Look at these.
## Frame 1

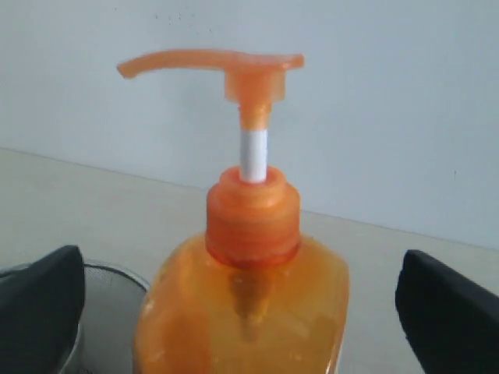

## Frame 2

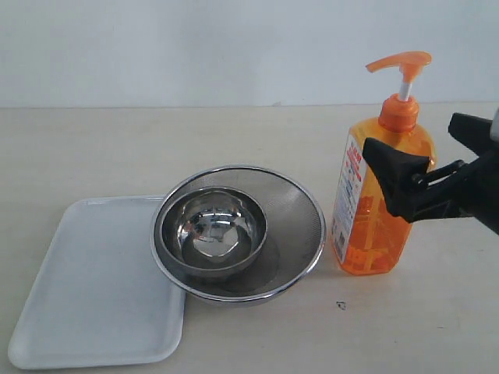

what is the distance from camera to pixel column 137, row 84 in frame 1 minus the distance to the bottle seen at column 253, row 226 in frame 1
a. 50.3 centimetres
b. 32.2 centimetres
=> a
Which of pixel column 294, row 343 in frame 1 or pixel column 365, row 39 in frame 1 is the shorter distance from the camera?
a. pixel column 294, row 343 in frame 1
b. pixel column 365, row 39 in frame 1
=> a
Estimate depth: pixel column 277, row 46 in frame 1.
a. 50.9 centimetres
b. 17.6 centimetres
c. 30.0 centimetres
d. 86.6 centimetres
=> a
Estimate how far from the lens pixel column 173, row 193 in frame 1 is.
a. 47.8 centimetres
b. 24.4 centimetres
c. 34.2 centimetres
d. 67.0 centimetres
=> d
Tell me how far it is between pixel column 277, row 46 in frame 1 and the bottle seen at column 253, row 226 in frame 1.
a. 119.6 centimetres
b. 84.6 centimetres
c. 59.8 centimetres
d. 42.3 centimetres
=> d
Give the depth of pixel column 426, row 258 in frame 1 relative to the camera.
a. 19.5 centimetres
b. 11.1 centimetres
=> b
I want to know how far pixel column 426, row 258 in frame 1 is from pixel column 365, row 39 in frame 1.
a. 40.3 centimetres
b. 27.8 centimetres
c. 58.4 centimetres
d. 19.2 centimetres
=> a
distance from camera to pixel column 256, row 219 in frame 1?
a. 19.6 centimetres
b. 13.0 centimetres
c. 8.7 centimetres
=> b
